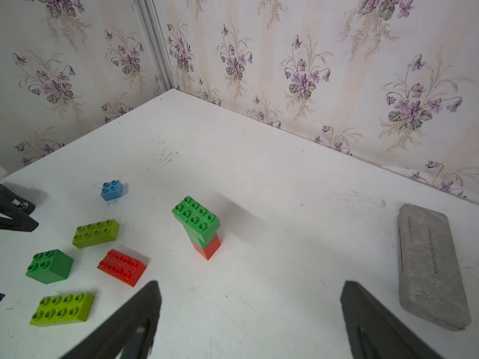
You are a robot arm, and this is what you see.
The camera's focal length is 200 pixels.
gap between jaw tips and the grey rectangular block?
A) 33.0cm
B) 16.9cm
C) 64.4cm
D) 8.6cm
A)
